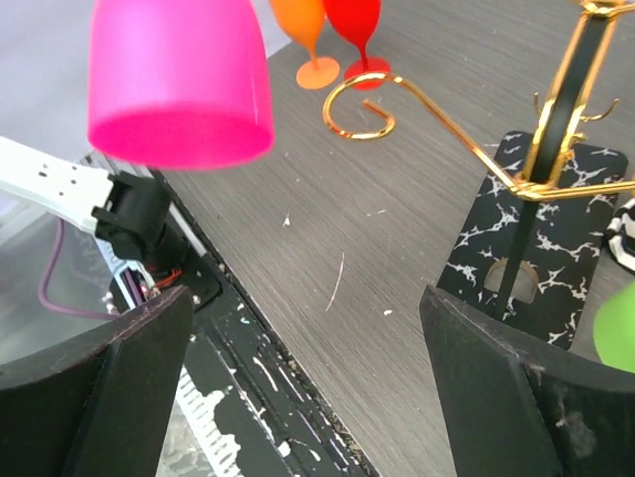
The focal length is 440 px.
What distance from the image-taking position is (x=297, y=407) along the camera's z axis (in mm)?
467

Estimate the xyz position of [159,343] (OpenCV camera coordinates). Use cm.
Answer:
(-4.3, 2.9, 11.8)

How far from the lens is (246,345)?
517mm

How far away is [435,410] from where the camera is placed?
1.426ft

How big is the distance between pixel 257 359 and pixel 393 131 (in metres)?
0.368

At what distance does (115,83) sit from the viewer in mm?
167

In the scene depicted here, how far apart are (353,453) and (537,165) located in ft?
1.078

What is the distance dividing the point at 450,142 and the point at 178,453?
51.3 cm

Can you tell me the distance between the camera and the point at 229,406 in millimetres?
482

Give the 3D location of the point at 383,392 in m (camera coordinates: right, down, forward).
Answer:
(0.069, 0.162, 0.455)

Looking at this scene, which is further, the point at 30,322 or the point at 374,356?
the point at 30,322

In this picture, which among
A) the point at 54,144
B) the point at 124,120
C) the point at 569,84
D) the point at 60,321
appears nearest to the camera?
the point at 124,120

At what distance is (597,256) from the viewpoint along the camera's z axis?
455 millimetres

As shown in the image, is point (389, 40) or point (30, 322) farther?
point (389, 40)

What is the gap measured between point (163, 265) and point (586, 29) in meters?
0.495

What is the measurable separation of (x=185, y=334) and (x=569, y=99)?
236 millimetres

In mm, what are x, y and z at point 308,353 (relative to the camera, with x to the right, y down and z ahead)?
(-11, 132, 495)

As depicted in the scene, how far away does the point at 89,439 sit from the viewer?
3.19 inches

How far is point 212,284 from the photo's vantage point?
0.563 m

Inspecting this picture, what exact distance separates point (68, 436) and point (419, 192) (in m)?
0.533

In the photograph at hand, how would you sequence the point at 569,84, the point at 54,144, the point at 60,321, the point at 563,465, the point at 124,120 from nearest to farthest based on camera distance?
the point at 563,465
the point at 124,120
the point at 569,84
the point at 60,321
the point at 54,144

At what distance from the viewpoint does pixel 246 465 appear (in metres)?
0.447

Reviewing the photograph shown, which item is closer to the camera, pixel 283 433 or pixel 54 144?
pixel 283 433
